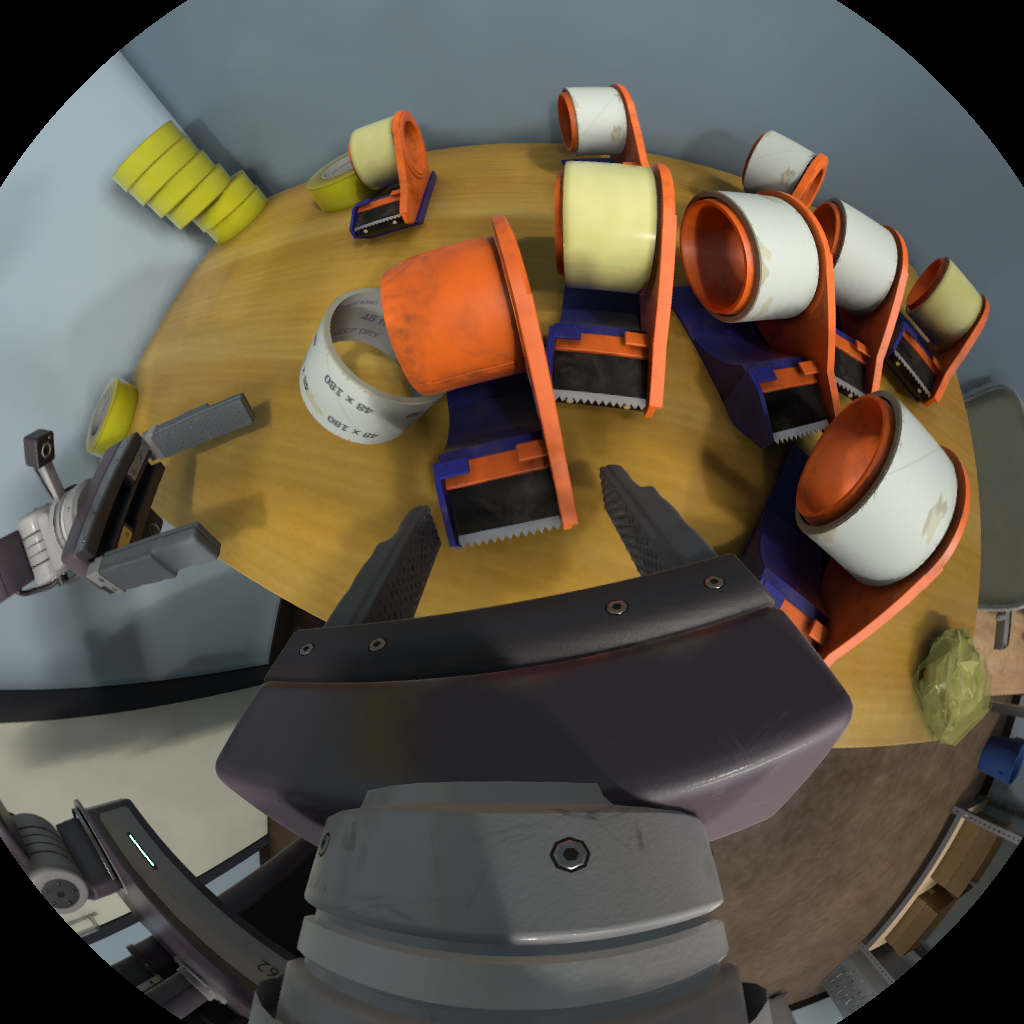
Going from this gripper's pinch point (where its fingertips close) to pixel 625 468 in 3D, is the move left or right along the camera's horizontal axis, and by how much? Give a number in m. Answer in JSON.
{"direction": "right", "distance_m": 0.065}

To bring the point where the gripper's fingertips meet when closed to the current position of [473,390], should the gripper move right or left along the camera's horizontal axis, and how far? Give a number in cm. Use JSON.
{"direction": "left", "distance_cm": 2.8}

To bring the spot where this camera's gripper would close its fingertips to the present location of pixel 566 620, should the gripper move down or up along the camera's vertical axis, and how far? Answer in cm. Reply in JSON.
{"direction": "down", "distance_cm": 2.3}

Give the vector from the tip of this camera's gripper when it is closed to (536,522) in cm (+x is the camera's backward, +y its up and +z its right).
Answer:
(0.8, -0.8, 0.9)

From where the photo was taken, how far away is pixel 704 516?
195 mm

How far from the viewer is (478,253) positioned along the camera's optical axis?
128 millimetres

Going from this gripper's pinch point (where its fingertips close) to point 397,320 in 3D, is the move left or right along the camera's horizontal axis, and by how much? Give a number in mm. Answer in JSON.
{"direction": "left", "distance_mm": 50}

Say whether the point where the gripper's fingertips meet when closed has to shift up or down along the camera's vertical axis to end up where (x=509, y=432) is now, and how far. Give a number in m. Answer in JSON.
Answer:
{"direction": "up", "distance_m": 0.041}

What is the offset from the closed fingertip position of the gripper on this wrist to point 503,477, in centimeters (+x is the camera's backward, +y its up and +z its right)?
(0.8, 1.4, -0.7)

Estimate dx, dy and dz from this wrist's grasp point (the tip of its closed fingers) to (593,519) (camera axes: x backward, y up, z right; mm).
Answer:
(-19, -7, 44)

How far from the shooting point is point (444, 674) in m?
0.06

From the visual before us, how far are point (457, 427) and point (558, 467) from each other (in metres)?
0.08

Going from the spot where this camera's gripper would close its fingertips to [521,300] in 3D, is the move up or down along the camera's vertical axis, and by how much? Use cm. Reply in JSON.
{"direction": "up", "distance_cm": 7.8}

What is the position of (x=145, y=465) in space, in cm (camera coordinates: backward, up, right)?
(-18.4, 3.7, -29.2)

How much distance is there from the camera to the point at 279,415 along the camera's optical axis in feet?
0.85

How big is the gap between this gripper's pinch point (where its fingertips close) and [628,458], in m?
0.08

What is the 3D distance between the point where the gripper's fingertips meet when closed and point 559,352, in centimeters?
9.0

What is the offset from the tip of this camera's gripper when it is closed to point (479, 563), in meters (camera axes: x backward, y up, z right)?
(-0.024, -0.032, -0.021)

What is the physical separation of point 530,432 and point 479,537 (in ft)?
0.19

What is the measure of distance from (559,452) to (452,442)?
71 mm
